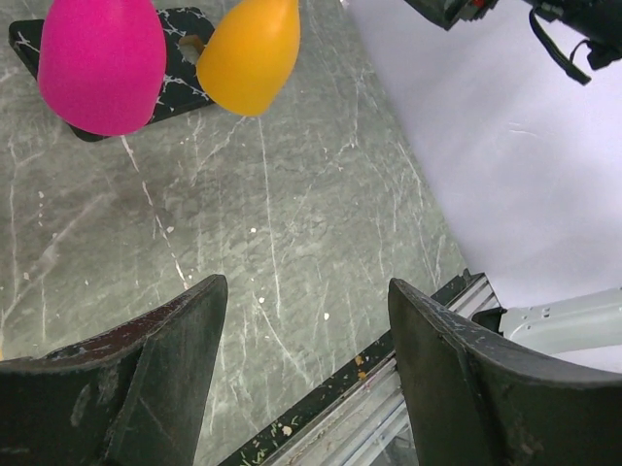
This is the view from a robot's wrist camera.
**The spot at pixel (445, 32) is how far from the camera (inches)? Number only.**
30.4

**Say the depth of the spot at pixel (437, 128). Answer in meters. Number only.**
0.838

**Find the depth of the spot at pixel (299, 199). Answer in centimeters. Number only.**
58.4

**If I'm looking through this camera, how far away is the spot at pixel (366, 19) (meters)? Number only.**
0.884

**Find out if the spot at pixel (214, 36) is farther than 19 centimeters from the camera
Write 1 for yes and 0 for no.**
1

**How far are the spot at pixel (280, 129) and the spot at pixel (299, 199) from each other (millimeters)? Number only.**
121

